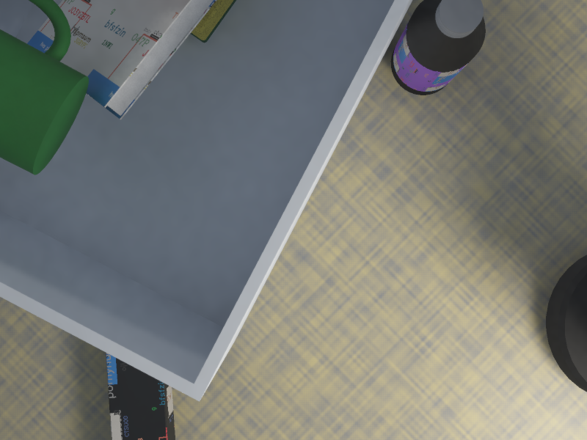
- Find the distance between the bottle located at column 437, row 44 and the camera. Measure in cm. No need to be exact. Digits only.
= 49
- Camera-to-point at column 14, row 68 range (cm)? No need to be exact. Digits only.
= 40
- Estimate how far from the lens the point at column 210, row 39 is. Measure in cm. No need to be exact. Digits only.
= 60
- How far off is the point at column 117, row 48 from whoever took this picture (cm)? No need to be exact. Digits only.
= 46
